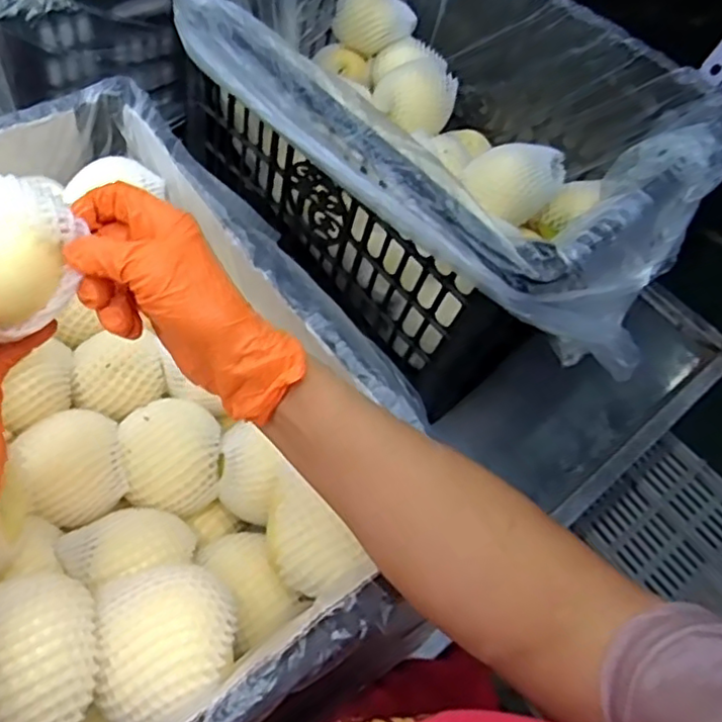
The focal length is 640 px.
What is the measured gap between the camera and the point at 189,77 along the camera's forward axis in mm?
675

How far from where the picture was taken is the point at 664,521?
0.97 m

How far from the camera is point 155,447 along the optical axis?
498 millimetres

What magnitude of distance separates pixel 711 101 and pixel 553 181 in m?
0.14

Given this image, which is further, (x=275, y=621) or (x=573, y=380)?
(x=573, y=380)

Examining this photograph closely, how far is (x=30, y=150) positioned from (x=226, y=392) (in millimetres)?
332

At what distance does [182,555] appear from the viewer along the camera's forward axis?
0.47 m

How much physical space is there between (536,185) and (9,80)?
57.3cm

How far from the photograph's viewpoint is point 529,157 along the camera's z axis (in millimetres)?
684

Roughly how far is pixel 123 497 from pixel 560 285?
0.38m

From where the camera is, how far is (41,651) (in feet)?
1.15

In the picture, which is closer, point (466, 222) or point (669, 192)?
point (466, 222)

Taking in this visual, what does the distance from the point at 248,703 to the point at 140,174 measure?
0.40 meters

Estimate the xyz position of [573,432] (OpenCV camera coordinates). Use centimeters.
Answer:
(22.7, 7.2, 77.0)

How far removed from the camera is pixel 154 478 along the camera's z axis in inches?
19.37

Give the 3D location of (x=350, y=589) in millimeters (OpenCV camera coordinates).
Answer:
(-10, 128, 390)

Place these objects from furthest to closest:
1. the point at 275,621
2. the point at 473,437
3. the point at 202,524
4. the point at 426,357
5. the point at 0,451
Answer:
the point at 473,437 → the point at 426,357 → the point at 202,524 → the point at 275,621 → the point at 0,451

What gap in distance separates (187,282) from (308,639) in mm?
206

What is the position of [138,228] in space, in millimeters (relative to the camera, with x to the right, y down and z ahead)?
(-132, -79, 355)

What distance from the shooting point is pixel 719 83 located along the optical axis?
0.61 metres

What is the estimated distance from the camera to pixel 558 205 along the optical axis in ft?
2.32

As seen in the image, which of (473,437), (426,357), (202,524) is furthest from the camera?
(473,437)

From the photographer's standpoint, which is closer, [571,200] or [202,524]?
[202,524]
